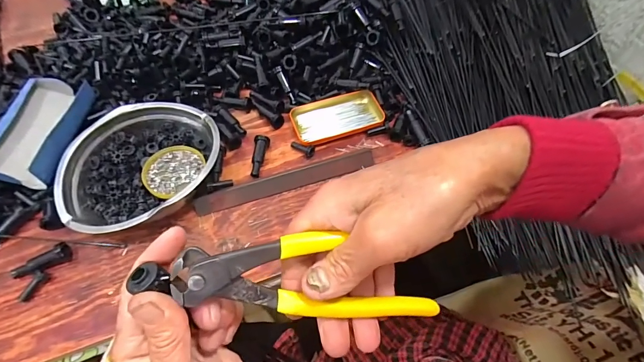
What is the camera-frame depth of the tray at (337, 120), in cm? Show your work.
Opposite edges: (294, 130), (380, 105)
Actual span parallel to the image plane: about 14.8 cm
Span in the image = sqrt((380 - 294)^2 + (130 - 105)^2) = 90 px
Focal length: about 360 px
Depth = focal length * actual span / span in the image = 360 * 14.8 / 90 = 59.2 cm
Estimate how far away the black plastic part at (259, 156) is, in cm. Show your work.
Opposite edges: (262, 135), (257, 177)
Actual span parallel to the image plane: about 6.5 cm
Span in the image = sqrt((262 - 257)^2 + (177 - 135)^2) = 42 px
Depth = focal length * actual span / span in the image = 360 * 6.5 / 42 = 55.7 cm
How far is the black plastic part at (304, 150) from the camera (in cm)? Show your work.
Opposite edges: (290, 146), (314, 152)
Actual span parallel to the image plane: about 3.9 cm
Span in the image = sqrt((314 - 290)^2 + (152 - 146)^2) = 25 px
Depth = focal length * actual span / span in the image = 360 * 3.9 / 25 = 56.2 cm
